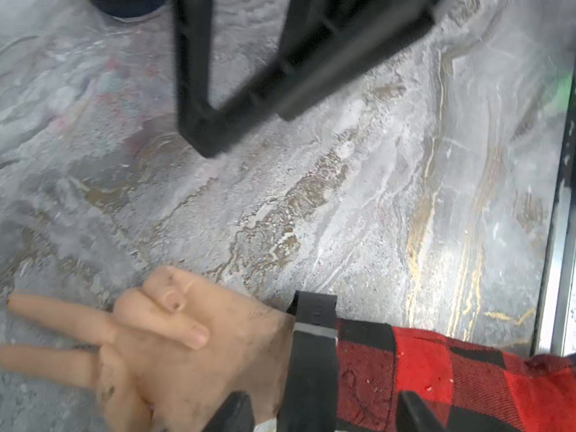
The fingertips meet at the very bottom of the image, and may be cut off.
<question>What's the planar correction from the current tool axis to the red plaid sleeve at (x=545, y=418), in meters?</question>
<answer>It's 0.110 meters right and 0.062 meters down in the gripper's frame.</answer>
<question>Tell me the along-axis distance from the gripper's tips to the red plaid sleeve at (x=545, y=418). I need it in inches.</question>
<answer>Approx. 1.6 inches.</answer>
